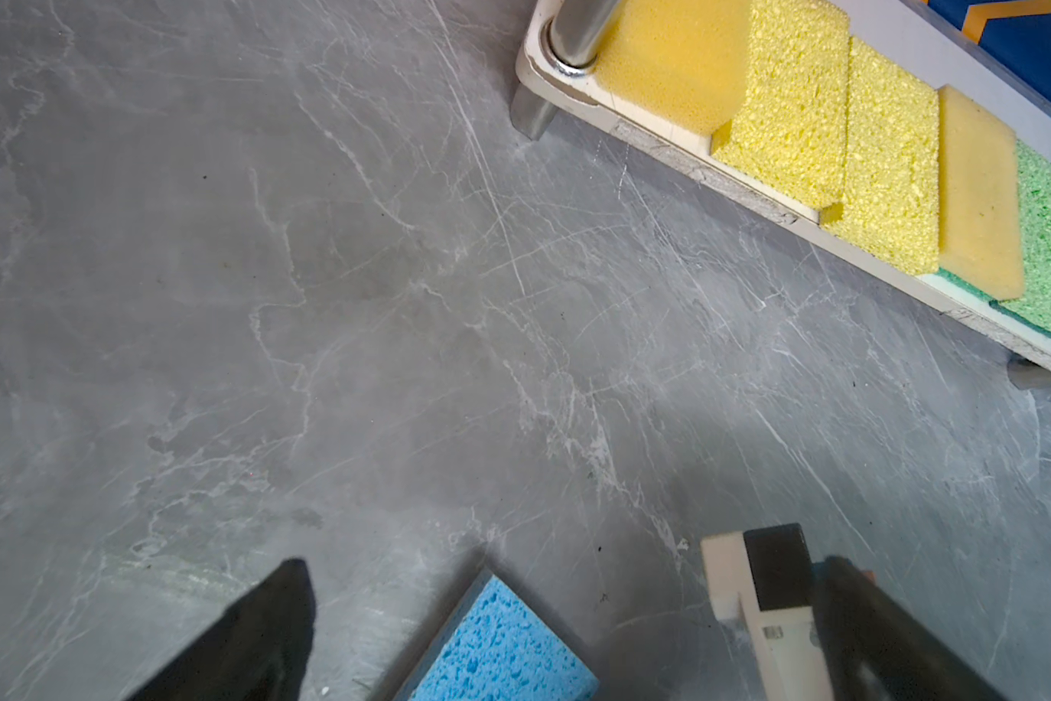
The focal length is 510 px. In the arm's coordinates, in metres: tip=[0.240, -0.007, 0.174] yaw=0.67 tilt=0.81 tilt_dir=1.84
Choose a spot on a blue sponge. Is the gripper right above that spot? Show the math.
Blue sponge: pixel (486, 679)
Spot straight below the gripper: (426, 504)
Gap right in the picture ≈ 0.028 m
Gap up in the picture ≈ -0.067 m
Picture right, in the arm's axes = (cos(yaw), sin(yaw)) = (cos(0.67), sin(0.67)) = (0.784, 0.621)
Picture up, in the arm's axes = (-sin(yaw), cos(yaw)) = (-0.621, 0.784)
Move = gap right * picture right + gap up * picture up = 0.028 * (0.784, 0.621) + (-0.067) * (-0.621, 0.784) = (0.064, -0.035) m
Goal = tip + move = (0.240, -0.007) + (0.064, -0.035) = (0.304, -0.042) m
Distance to move = sqrt(0.064^2 + (-0.035)^2) = 0.073 m
Lined up (within 0.02 m)? 0.073 >= 0.02, so no
